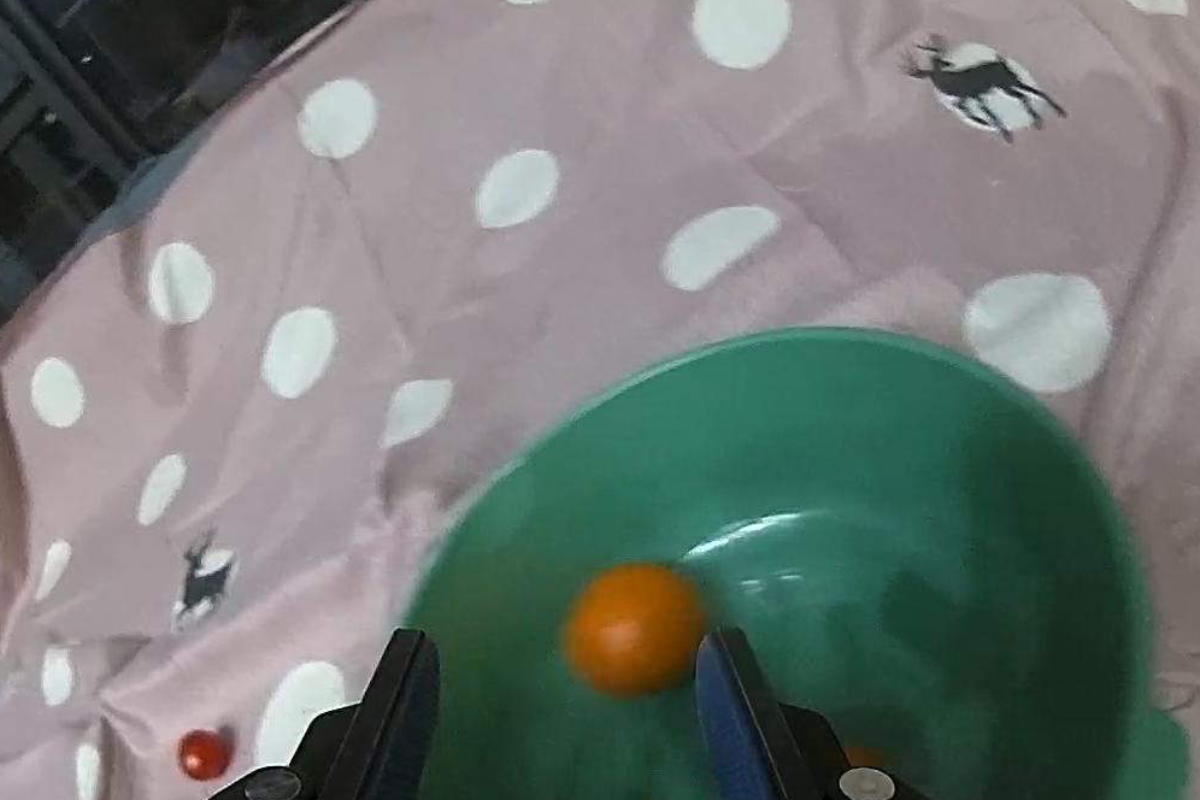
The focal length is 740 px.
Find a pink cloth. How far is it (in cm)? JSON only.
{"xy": [817, 172], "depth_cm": 37.6}
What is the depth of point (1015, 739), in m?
0.163
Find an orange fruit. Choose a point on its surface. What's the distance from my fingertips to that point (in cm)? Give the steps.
Where the fingertips would meet: at (578, 660), depth ≈ 12.9 cm
Orange fruit: at (636, 630), depth ≈ 21.7 cm
Forward = object depth - fingertip depth = 21.7 - 12.9 = 8.8 cm
Right of the fingertips ≈ 1.8 cm
Down from the fingertips ≈ 1.6 cm
Total distance = sqrt(forward^2 + right^2 + down^2) = sqrt(8.8^2 + 1.8^2 + 1.6^2) = 9.1 cm
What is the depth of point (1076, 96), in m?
0.314
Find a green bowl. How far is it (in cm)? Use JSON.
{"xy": [1034, 498], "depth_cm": 16.2}
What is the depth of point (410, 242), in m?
0.504
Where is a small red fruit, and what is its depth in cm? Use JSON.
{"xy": [205, 757], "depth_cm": 32.5}
